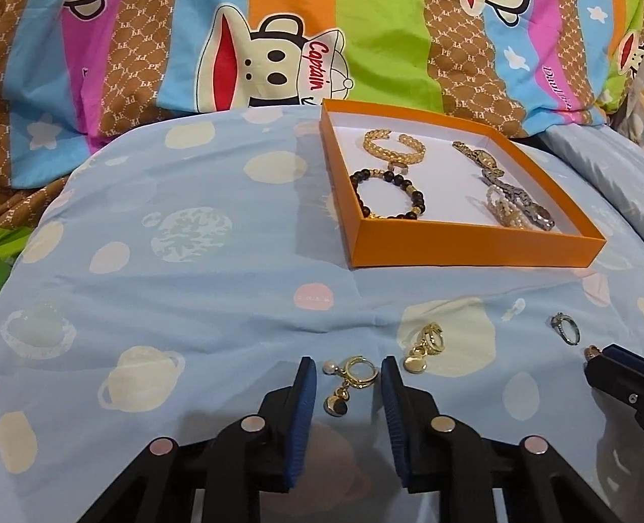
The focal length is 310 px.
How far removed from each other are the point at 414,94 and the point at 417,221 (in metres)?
0.351

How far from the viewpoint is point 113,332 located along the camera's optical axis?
12.7 cm

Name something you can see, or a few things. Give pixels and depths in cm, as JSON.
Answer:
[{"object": "matching gold earring", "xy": [426, 348], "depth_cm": 13.4}, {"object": "striped cartoon-monkey quilt", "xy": [297, 33], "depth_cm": 35.5}, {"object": "pearl", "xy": [353, 378], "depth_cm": 12.3}]

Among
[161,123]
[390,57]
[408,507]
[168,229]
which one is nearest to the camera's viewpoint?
[408,507]

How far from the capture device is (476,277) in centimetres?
16.5

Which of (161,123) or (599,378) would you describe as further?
(161,123)

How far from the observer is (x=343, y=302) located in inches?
5.91

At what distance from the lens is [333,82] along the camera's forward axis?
0.385 m

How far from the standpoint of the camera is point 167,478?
0.177 feet

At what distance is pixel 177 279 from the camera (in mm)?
152

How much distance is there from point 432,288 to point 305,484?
0.380 ft

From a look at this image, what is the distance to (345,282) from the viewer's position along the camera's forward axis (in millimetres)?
159

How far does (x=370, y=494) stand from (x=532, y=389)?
95 millimetres

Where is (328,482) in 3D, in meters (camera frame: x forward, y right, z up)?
(0.092, 0.001, -0.080)

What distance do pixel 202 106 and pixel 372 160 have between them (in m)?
0.256

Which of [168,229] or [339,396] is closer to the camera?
[339,396]

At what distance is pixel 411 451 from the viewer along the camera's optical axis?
6.6 cm

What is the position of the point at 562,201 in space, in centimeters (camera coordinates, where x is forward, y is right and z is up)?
(21.5, 21.4, 6.0)
